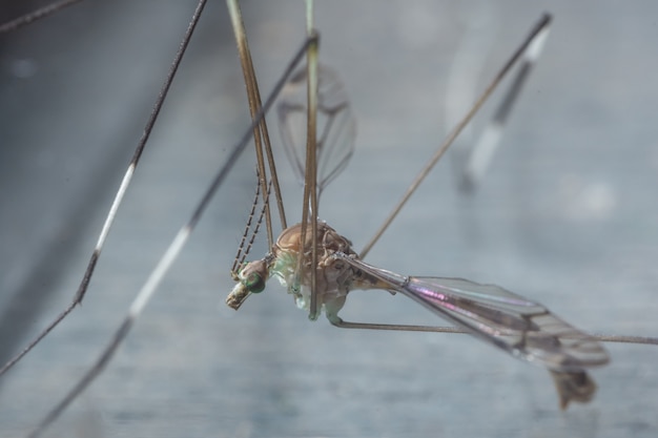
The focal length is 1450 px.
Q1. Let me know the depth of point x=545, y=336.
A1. 0.053 meters

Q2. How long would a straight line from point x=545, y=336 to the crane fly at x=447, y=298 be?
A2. 0.005 meters

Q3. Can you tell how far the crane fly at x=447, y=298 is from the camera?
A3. 0.056 meters

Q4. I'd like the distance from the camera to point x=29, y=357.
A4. 0.057 meters

